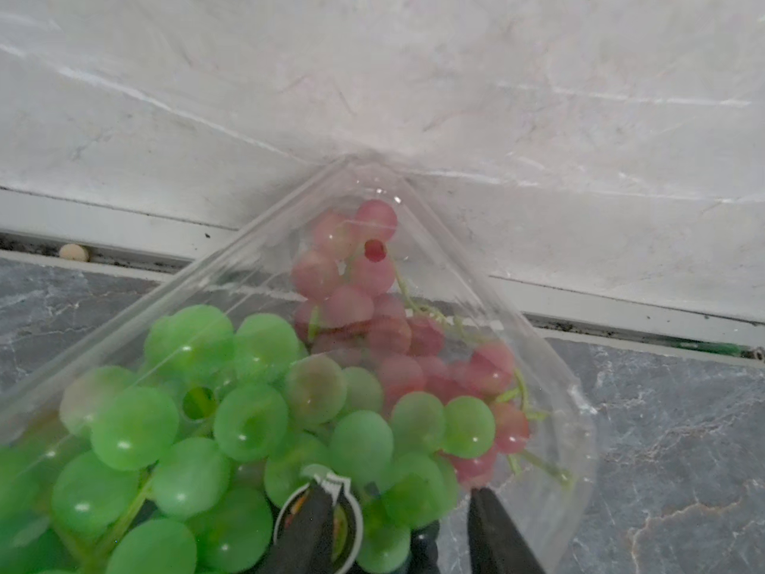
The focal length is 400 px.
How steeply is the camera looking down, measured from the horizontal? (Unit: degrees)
65 degrees
